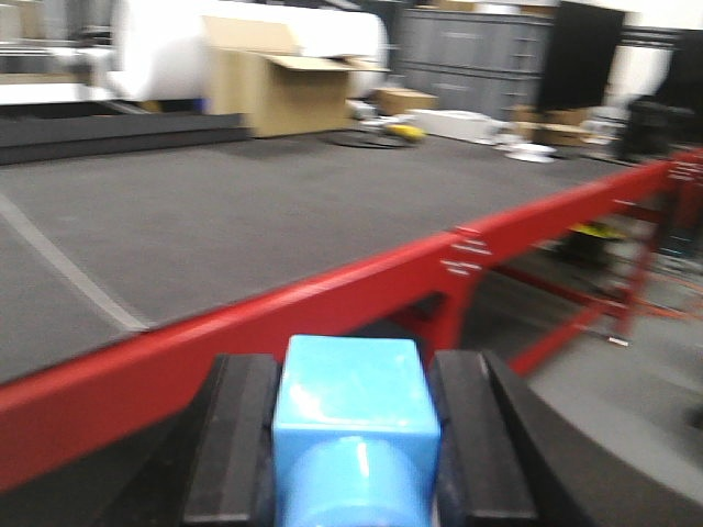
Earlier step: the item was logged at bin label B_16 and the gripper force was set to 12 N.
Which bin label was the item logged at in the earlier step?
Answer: The item was logged at bin label B_16.
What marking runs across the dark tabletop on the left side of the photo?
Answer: A pale straight line
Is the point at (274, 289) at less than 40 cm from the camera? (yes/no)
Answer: No
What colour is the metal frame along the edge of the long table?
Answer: The frame is red.
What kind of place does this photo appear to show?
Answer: It looks like a workshop or warehouse with a long work table.
